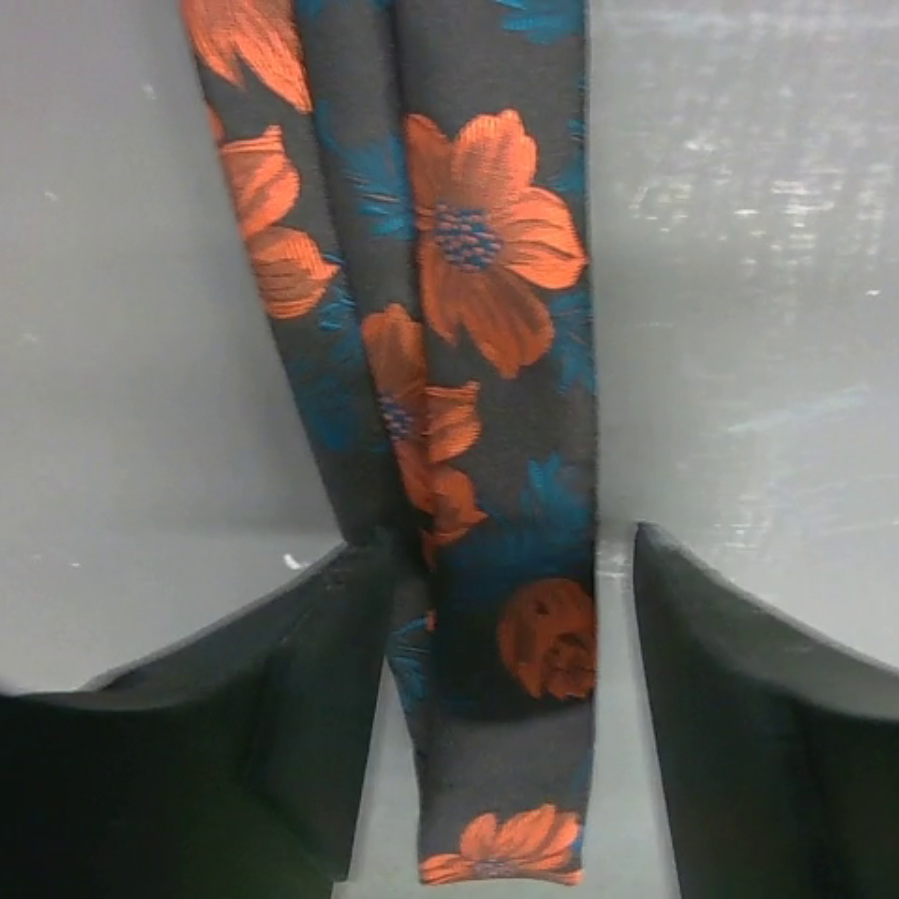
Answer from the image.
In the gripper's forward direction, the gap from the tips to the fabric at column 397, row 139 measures 34 millimetres.
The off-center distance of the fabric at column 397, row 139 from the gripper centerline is 19 millimetres left.
